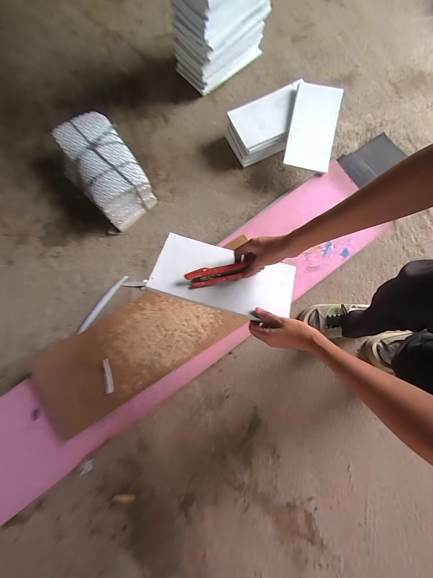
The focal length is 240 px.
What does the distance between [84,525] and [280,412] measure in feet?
1.973

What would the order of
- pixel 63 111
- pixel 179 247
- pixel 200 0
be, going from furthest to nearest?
1. pixel 63 111
2. pixel 200 0
3. pixel 179 247

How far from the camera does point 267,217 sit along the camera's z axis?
752 millimetres

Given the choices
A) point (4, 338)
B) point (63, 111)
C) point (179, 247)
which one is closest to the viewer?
point (179, 247)

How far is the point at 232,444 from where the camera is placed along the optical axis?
0.687m

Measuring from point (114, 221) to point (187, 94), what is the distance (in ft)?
1.887

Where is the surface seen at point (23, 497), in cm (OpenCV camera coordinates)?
(-48.2, 52.1, 61.0)

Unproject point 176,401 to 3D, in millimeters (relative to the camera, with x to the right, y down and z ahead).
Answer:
(-112, 317, 691)

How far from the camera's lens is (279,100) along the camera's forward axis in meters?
0.788

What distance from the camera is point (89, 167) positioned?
2.344 feet

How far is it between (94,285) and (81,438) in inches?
16.41

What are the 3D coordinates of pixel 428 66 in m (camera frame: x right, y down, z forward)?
(0.804, -0.843, 0.928)

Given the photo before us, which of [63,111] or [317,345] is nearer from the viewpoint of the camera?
[317,345]

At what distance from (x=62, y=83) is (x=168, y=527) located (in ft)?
4.724

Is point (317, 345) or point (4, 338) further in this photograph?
point (4, 338)

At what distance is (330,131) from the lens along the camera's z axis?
77.0cm

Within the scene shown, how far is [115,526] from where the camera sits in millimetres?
650

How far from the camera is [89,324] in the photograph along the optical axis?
2.266ft

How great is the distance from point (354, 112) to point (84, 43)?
102.9 centimetres

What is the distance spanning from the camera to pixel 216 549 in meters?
0.624

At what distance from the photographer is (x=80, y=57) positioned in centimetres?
93.6

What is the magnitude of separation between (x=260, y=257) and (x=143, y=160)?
65.0cm

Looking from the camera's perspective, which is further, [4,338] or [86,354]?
[4,338]
